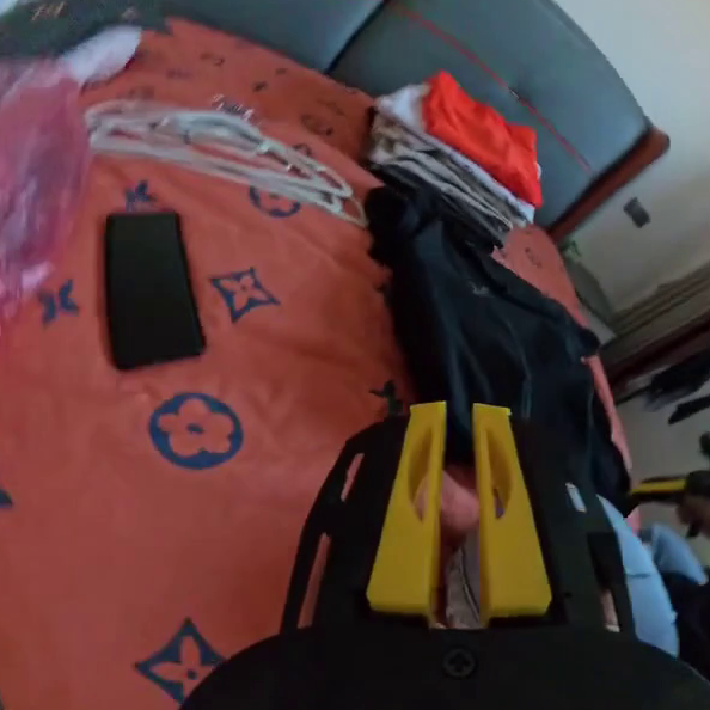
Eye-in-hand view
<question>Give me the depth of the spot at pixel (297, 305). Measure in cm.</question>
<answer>36.5</answer>
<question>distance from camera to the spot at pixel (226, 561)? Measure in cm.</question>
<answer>20.1</answer>
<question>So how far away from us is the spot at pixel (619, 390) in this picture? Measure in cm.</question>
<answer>130.8</answer>
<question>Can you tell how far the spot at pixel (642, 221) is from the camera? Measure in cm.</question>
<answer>118.9</answer>
